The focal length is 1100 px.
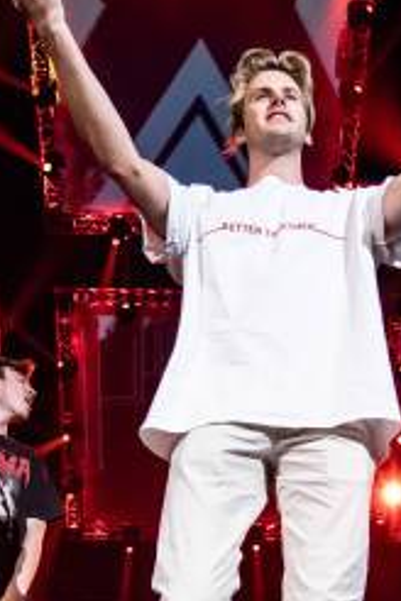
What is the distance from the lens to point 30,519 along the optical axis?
3.94m

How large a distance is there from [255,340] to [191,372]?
6.1 inches

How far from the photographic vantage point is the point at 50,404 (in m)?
9.21

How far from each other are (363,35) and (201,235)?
4.40 m

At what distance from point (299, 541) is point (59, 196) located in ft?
17.4

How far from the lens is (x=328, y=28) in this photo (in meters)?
6.76

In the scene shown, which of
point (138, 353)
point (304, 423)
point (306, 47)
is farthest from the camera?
point (138, 353)

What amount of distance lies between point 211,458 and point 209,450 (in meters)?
0.02

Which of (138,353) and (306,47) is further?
(138,353)

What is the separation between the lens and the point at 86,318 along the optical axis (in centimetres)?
838

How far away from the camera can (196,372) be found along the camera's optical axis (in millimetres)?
2388

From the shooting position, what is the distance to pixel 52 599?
11068 mm

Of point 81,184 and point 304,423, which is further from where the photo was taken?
point 81,184

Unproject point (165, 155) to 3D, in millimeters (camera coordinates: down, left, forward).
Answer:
(-934, 234, 7418)

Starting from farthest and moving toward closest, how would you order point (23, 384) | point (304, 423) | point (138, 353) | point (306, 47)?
point (138, 353) > point (306, 47) > point (23, 384) > point (304, 423)

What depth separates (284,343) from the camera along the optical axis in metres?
2.36

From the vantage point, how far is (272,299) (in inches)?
95.4

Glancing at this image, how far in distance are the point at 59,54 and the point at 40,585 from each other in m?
9.39

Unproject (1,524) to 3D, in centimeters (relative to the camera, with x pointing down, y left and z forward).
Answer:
(77, 69, 376)

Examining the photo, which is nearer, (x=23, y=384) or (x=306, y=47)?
(x=23, y=384)

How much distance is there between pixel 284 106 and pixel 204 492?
979 millimetres

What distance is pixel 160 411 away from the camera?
7.79 feet

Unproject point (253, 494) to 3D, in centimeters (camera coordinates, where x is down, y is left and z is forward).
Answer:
(41, -11, 232)
